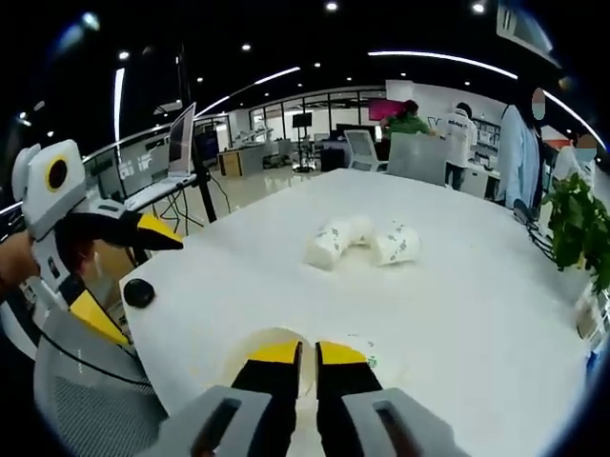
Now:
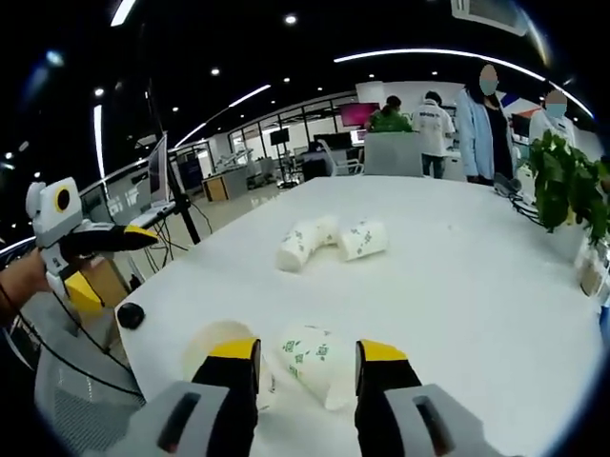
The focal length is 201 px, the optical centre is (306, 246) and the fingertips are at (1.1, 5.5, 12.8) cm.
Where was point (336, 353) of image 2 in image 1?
[383, 367]
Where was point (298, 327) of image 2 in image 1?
[342, 336]
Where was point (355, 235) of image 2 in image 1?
[391, 241]
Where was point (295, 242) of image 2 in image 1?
[331, 239]
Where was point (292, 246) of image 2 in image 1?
[327, 243]
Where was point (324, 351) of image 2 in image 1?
[373, 364]
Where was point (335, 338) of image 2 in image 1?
[379, 350]
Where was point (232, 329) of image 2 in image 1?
[276, 335]
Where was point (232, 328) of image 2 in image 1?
[276, 334]
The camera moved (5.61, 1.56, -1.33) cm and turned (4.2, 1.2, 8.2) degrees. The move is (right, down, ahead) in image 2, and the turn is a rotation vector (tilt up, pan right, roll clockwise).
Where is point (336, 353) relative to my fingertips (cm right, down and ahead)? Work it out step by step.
Same point in image 1: (383, 367)
Lens distortion: too large to triangulate
Depth by eye ≈ 15.4 cm
Right of the camera ≈ 2.6 cm
Down from the camera ≈ 9.2 cm
From the fingertips = (right, down, depth) - fingertips = (2.6, 9.2, 15.4) - (1.1, 5.5, 12.8) = (1.5, 3.7, 2.6) cm
Would closing now pinch that exact spot? no
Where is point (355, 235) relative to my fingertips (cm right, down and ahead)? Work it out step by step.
Same point in image 1: (391, 241)
Lens distortion: too large to triangulate
Depth by eye ≈ 34.5 cm
Right of the camera ≈ 8.6 cm
Down from the camera ≈ -1.9 cm
From the fingertips = (right, down, depth) - fingertips = (8.6, -1.9, 34.5) - (1.1, 5.5, 12.8) = (7.5, -7.4, 21.7) cm
Would closing now pinch that exact spot? no
